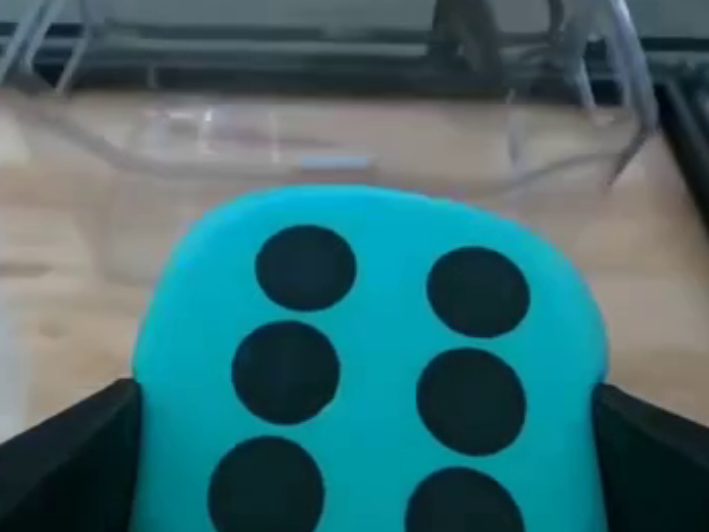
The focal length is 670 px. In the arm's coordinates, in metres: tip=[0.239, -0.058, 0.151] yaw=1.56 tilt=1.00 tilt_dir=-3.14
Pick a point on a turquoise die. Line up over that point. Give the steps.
Turquoise die: at (369, 418)
Spot straight below the gripper: (365, 408)
Offset right in the picture ≈ 0.000 m
Offset up in the picture ≈ -0.006 m
Picture right, in the arm's axes = (cos(yaw), sin(yaw)) = (cos(1.56), sin(1.56)) = (0.011, 1.000)
Picture up, in the arm's axes = (-sin(yaw), cos(yaw)) = (-1.000, 0.011)
Move = offset right × picture right + offset up × picture up = 0.000 × (0.011, 1.000) + (-0.006) × (-1.000, 0.011) = (0.006, 0.000) m
Target = tip + move = (0.239, -0.058) + (0.006, 0.000) = (0.245, -0.058) m
Distance to move = √(0.006² + 0.000²) = 0.006 m
Already lined up (within 0.02 m)? 0.006 < 0.02, so yes
